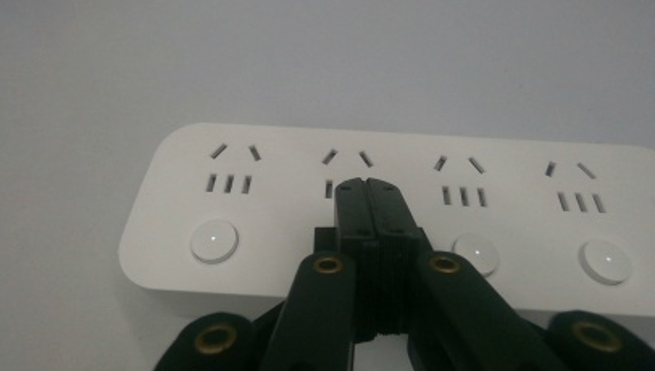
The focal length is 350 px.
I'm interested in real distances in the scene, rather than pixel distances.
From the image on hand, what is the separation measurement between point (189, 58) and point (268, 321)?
189 millimetres

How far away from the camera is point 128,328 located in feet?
0.419

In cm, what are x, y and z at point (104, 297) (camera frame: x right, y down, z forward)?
(-8.6, 4.3, 13.3)

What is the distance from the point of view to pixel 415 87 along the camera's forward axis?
0.202m

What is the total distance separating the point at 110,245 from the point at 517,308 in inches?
6.03

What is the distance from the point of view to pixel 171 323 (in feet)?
0.425

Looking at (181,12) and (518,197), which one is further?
(181,12)

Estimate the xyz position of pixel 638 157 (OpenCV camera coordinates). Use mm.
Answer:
(124, -11, 140)

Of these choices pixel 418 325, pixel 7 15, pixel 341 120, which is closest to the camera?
pixel 418 325

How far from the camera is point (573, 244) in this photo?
0.387 ft

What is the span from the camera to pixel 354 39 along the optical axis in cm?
22.4

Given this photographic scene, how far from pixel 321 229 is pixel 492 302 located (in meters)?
0.046

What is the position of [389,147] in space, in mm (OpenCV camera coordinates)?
(25, -15, 139)

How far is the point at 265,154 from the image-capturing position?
0.135 m

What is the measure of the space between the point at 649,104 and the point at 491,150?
5.50 inches

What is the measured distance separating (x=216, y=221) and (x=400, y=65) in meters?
0.152

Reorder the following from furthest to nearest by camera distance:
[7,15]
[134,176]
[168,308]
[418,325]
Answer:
[7,15]
[134,176]
[168,308]
[418,325]

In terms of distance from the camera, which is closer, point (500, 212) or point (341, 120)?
point (500, 212)

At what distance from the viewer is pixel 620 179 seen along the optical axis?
0.438ft

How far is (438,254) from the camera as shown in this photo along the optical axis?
0.242 ft

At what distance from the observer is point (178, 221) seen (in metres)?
0.118

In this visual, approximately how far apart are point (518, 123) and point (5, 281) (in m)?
0.246
